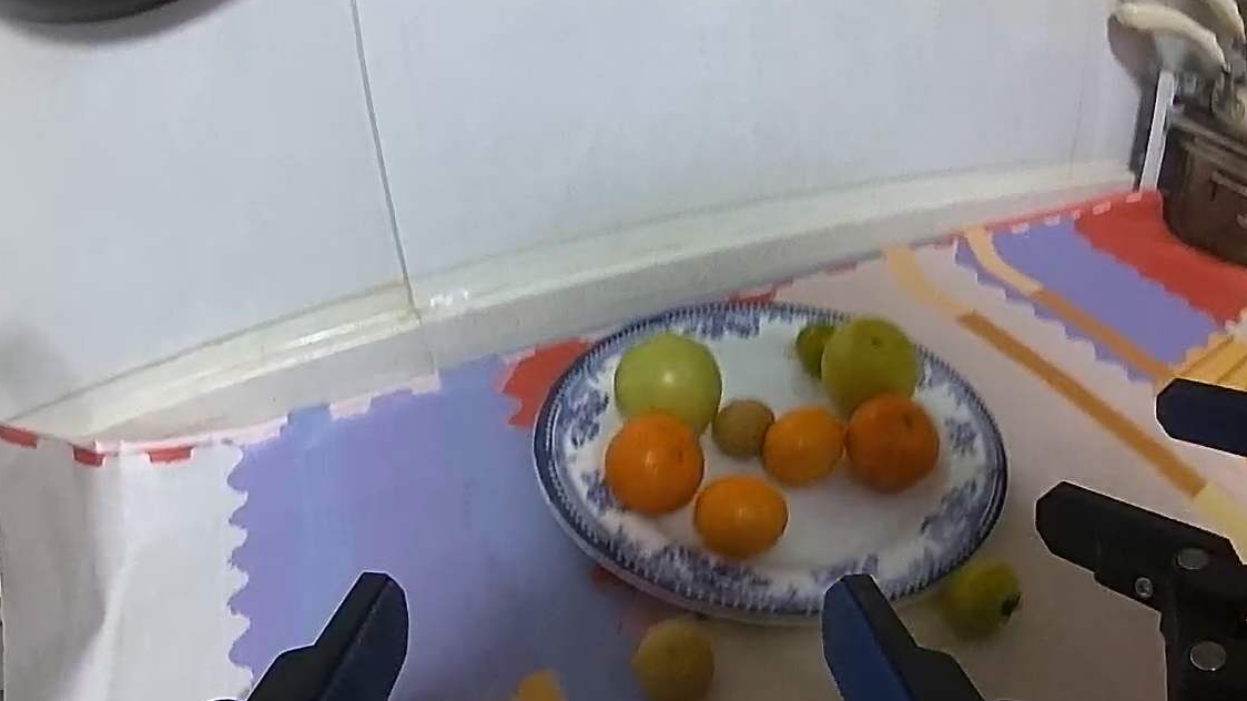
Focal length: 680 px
<question>After swapping the small green fruit at pixel <976, 595> with the smooth orange citrus at pixel <656, 455>, is the small green fruit at pixel <976, 595> on the left or right side of the smooth orange citrus at pixel <656, 455>, as seen by the camera?</question>
<answer>left</answer>
<question>Starting your eye at the small green fruit at pixel <976, 595> in the image and moving it to the smooth orange citrus at pixel <656, 455>, does your gaze move left or right?</question>
<answer>left</answer>
<question>Sweeping your gaze down the frame from its upper edge, which would you notice first, the smooth orange citrus at pixel <656, 455> or the small green fruit at pixel <976, 595>?</question>
<answer>the smooth orange citrus</answer>
<question>Would the left arm have the shorter reach to the blue-rimmed white plate at pixel <914, 535>, if arms stood at the photo's left and right edges?</question>
<answer>no</answer>
